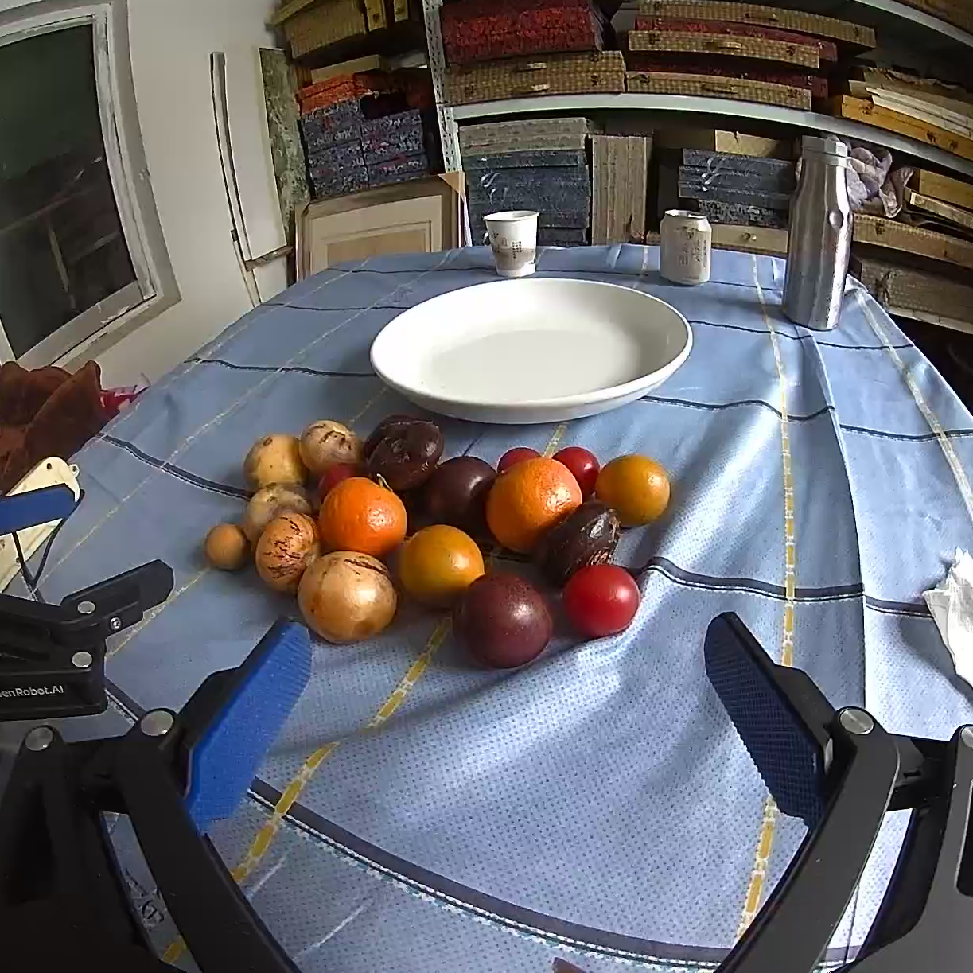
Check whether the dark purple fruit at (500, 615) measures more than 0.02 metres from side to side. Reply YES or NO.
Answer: YES
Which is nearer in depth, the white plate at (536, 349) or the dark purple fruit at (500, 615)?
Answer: Pretty sure it's the dark purple fruit.
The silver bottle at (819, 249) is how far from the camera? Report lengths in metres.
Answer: Estimated at 0.390 metres.
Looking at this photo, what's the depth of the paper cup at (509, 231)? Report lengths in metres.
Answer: The depth is 0.576 metres.
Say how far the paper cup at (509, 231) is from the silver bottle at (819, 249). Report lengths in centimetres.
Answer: roughly 37.9 centimetres
